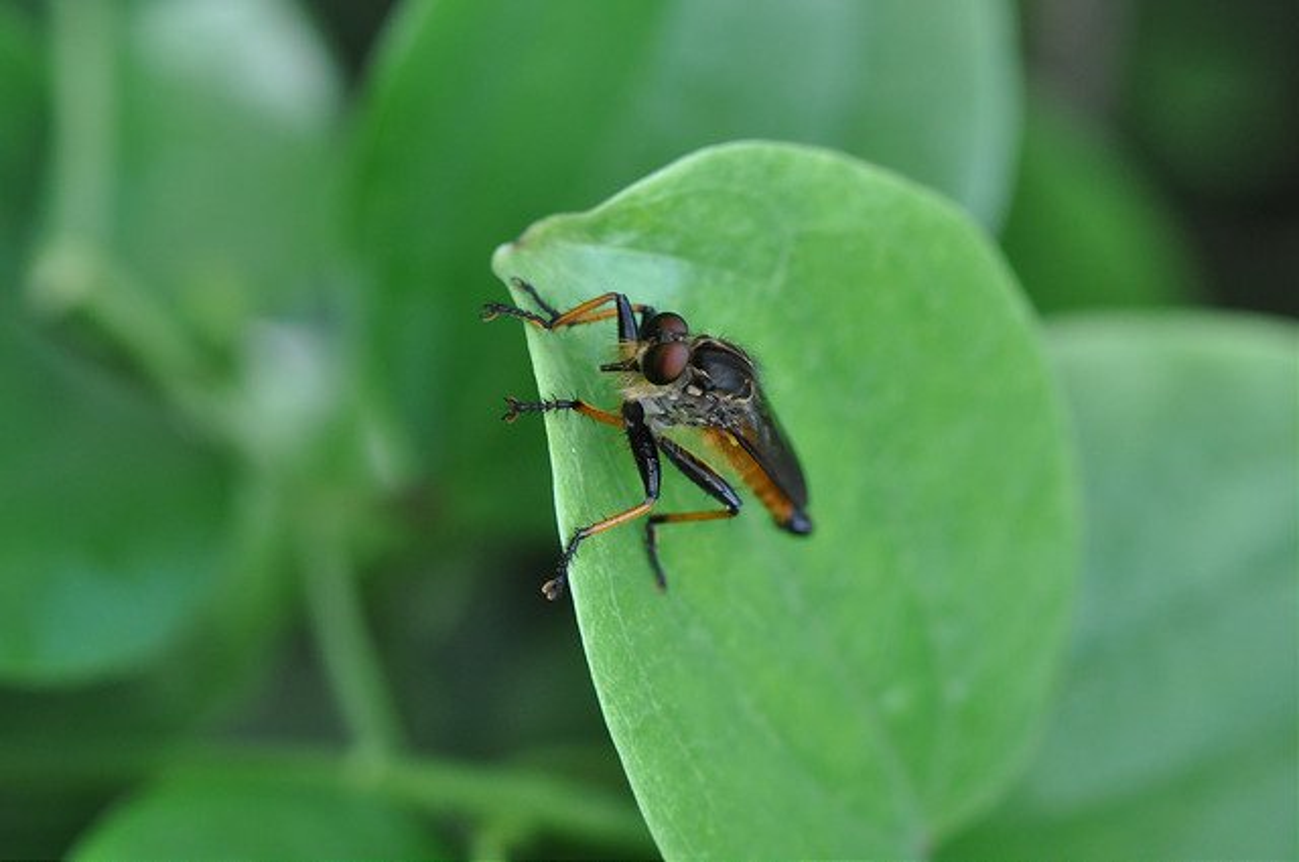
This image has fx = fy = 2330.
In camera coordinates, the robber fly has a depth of 13.2cm.
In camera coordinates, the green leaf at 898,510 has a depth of 13.1cm.
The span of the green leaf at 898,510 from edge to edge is 3.8cm.
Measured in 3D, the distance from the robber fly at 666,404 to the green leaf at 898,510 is 1.4cm.
